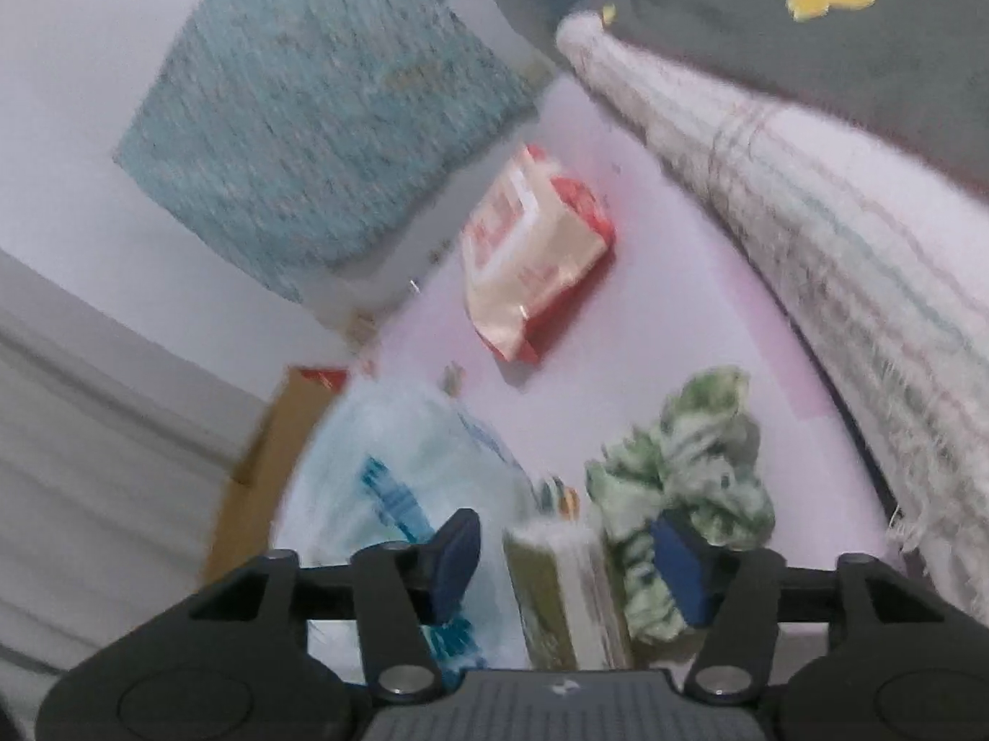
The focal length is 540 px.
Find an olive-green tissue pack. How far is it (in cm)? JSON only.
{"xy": [564, 597], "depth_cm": 13.0}
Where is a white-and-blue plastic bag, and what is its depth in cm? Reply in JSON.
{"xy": [412, 460], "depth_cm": 27.7}
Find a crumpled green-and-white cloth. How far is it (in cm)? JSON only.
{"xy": [687, 460], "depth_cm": 16.4}
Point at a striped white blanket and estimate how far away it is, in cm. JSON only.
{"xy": [917, 315], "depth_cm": 13.8}
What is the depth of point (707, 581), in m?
0.088
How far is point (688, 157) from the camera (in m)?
0.259
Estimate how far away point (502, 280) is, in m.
0.348
